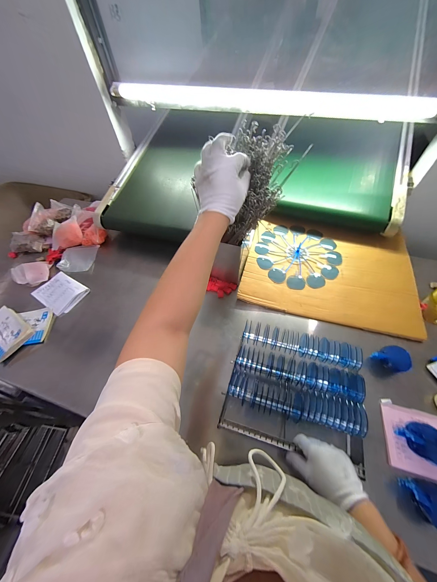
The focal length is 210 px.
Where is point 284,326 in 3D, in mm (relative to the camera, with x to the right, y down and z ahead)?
(216, 117, 674)

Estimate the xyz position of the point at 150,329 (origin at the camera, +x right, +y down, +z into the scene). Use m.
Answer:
(-0.091, 0.051, 0.276)

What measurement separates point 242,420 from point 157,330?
42.6 cm

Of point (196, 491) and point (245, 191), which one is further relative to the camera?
point (245, 191)

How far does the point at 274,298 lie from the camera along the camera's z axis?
2.364ft

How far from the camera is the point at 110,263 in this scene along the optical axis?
2.873ft

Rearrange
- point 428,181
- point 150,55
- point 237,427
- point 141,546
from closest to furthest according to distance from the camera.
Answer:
1. point 141,546
2. point 237,427
3. point 428,181
4. point 150,55

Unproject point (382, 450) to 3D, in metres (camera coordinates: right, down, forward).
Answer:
(0.400, 0.390, 0.506)

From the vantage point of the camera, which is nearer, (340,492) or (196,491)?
(196,491)

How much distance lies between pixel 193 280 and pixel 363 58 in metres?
1.93

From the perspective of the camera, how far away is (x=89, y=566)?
0.395ft

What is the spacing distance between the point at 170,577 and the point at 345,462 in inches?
15.73

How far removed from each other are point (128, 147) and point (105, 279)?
75.6 cm

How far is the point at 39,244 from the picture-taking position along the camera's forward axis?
3.025ft

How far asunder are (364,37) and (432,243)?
1.44 m

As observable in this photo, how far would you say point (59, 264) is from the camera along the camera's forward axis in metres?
0.83

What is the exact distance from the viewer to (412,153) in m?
0.84

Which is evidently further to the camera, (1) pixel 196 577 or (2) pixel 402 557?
(2) pixel 402 557

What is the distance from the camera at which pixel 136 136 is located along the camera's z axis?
1.09 meters

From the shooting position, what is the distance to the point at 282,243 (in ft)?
2.77

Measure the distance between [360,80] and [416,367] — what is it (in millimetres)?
1690

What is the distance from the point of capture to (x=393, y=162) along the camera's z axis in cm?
85.7

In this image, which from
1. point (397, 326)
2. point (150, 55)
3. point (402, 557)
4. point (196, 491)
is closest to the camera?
point (196, 491)
